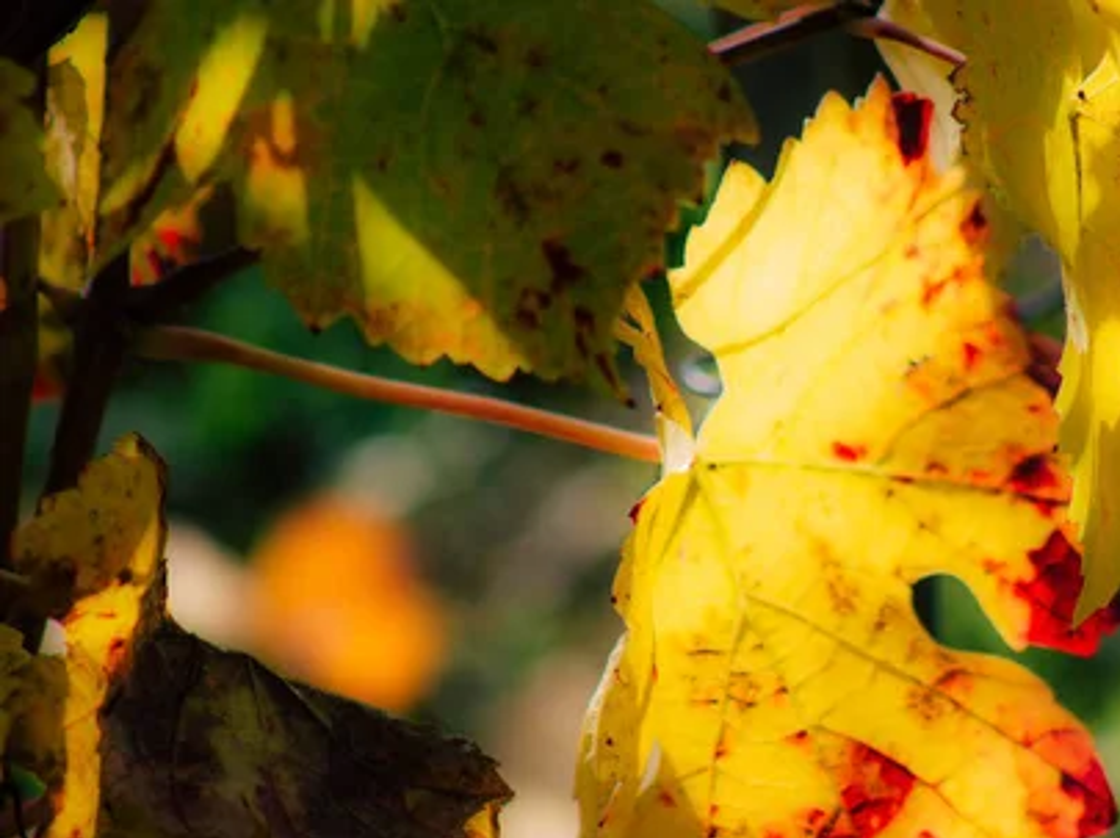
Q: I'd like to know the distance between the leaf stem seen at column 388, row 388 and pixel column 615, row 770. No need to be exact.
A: About 6 centimeters.
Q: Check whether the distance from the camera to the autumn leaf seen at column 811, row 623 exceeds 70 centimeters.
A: no
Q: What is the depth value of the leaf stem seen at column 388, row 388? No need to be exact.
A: Maybe 37 centimeters.
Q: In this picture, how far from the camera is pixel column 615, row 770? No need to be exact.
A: Close to 35 centimeters.
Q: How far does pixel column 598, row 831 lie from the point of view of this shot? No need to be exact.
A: That's 35 centimeters.
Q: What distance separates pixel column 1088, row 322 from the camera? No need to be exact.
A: 34 centimeters, roughly.
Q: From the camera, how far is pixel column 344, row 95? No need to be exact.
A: 32 centimeters.
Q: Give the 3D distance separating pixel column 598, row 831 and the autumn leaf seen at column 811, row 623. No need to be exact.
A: Close to 4 centimeters.
